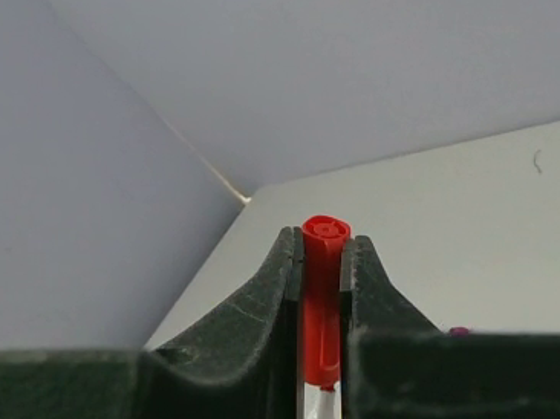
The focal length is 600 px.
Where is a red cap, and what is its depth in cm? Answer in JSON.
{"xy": [326, 233], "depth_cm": 14.9}
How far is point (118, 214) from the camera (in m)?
0.825
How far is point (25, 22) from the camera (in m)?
0.769
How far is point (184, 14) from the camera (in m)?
0.709
